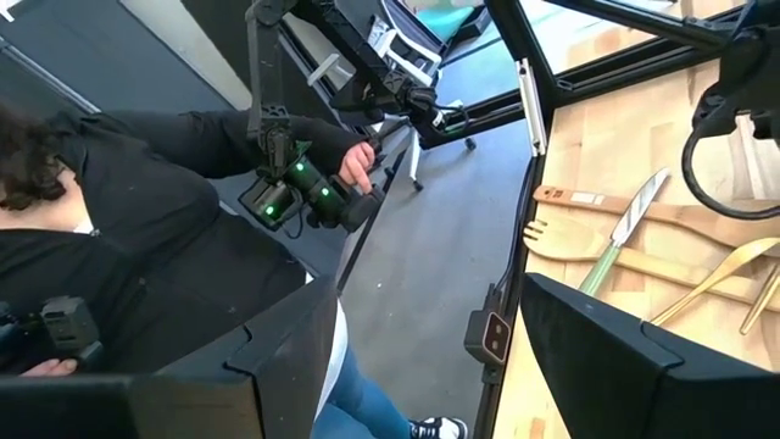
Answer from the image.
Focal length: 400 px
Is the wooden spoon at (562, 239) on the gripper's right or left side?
right
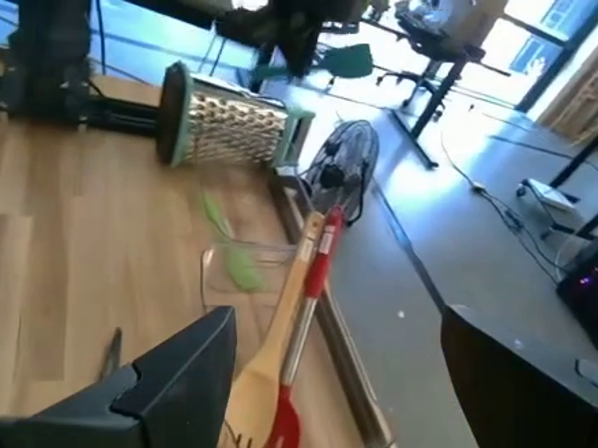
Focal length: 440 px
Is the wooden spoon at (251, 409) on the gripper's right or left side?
left
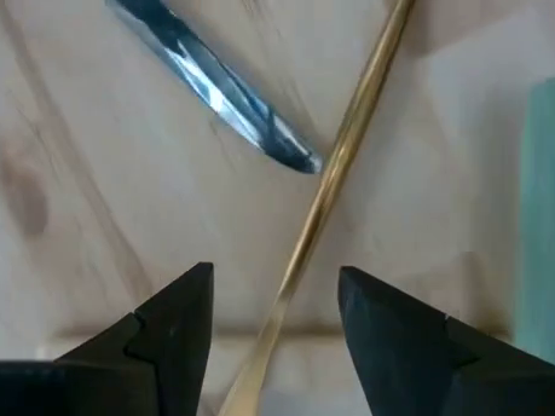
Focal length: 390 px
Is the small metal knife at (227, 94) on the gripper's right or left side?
left
